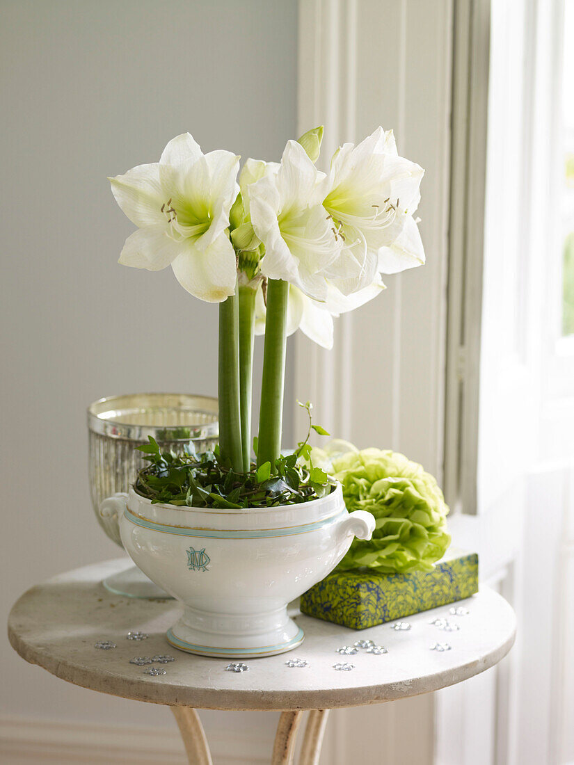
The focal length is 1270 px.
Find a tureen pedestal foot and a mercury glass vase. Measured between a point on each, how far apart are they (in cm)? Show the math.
Tureen pedestal foot: pixel (236, 633), depth: about 140.9 cm
Mercury glass vase: pixel (127, 460), depth: about 164.0 cm
Offset in the image plane: about 23.2 cm
Depth offset = 164.0 - 140.9 = 23.1 cm
Total distance = sqrt(offset in the image plane^2 + depth offset^2) = sqrt(23.2^2 + 23.1^2) = 32.7 cm
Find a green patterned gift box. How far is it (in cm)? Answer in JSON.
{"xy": [391, 592], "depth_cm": 152.5}
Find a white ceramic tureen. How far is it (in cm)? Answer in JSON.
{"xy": [236, 565], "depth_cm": 135.6}
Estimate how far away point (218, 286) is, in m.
1.325
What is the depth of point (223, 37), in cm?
218.3
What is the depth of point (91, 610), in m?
1.570
